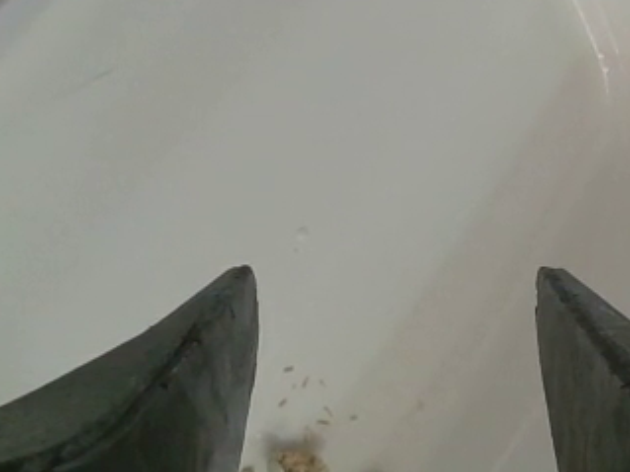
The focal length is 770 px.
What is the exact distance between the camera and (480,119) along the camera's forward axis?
403mm

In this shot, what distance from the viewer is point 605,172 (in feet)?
1.489

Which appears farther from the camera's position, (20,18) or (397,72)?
(397,72)

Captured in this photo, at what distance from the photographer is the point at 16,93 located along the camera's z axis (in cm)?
28.6

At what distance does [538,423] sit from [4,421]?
35.7cm

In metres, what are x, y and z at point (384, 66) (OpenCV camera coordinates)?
(0.034, -0.082, 0.365)

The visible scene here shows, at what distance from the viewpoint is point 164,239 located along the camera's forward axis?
325 millimetres

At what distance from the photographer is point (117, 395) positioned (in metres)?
0.091

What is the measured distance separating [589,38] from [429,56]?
124 mm

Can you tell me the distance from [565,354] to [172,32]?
23.6cm

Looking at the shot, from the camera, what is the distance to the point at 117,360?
0.104 meters

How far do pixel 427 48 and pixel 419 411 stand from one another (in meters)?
0.192

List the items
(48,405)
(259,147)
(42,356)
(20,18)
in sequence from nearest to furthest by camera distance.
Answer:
(48,405), (20,18), (42,356), (259,147)

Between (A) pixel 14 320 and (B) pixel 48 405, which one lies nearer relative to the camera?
(B) pixel 48 405

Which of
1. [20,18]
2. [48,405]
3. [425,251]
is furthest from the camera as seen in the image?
[425,251]

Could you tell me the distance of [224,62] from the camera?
0.323m

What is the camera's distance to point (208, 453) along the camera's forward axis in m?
0.117

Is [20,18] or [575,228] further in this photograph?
[575,228]

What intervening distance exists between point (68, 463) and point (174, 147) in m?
0.257

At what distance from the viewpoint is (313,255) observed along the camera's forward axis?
0.363 meters

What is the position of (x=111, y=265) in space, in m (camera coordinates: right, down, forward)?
(-0.079, 0.011, 0.316)

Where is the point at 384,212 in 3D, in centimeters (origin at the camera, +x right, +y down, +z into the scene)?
(3.5, -1.2, 38.0)

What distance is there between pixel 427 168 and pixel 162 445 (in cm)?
30.9
